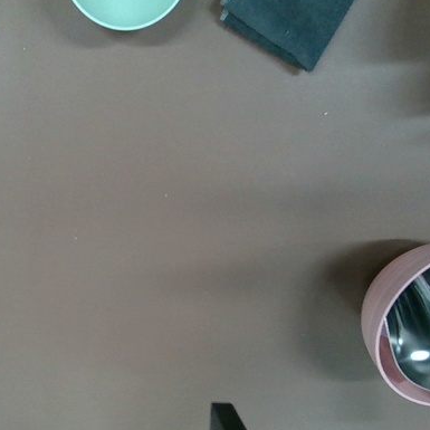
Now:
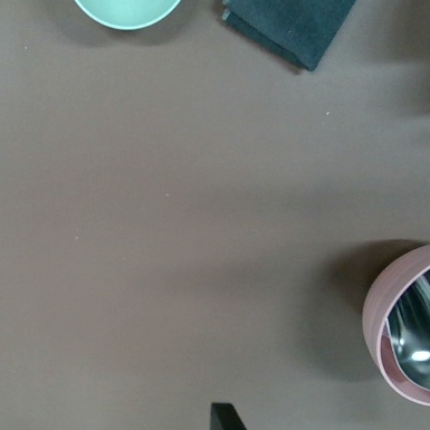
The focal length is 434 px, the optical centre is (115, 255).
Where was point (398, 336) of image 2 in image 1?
[396, 336]
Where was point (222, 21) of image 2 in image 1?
[220, 22]
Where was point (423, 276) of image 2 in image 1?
[422, 276]
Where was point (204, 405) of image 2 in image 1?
[204, 406]
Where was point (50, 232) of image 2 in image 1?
[49, 233]
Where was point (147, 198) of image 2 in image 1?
[146, 198]
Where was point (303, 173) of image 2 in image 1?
[301, 173]
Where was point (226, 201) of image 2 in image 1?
[224, 201]
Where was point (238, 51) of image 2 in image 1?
[236, 52]
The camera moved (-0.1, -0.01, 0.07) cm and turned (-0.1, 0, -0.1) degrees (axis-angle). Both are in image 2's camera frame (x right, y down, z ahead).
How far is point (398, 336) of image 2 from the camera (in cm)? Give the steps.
In image 1: (396, 336)
Lens distortion: small
Without the rotation = (396, 336) rotated by (0.1, 0, 0.1) degrees = (396, 336)
Disparity in x = 396 - 398 = -2 px, too small to triangulate
Estimated depth ≈ 50.8 cm
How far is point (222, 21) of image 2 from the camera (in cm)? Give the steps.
In image 1: (220, 22)
Lens distortion: small
Without the rotation = (220, 22) rotated by (0.1, 0, 0.1) degrees = (221, 21)
Disparity in x = 221 - 222 = -1 px, too small to triangulate
Estimated depth ≈ 44.5 cm
